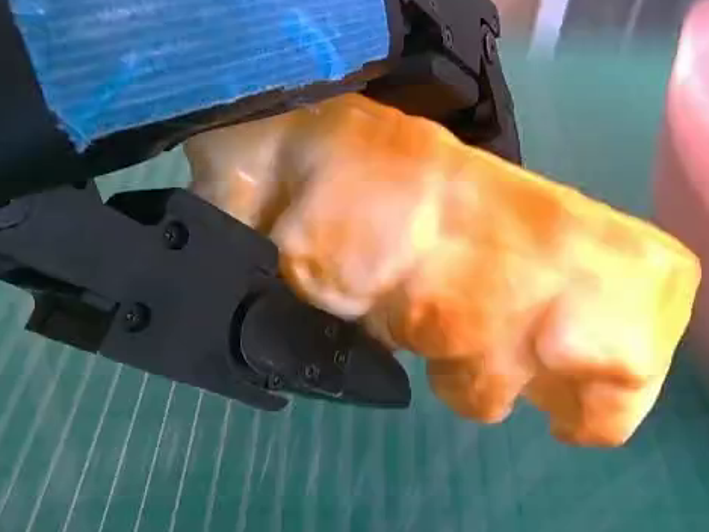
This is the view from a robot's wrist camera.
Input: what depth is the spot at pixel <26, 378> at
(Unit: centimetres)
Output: 20.2
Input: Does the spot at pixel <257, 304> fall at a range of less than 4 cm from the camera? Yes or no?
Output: no
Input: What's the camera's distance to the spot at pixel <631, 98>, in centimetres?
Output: 31.6
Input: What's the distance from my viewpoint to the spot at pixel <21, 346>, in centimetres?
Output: 20.9
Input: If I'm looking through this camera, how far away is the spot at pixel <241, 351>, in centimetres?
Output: 9.0
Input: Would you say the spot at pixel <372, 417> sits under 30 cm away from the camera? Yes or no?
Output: yes
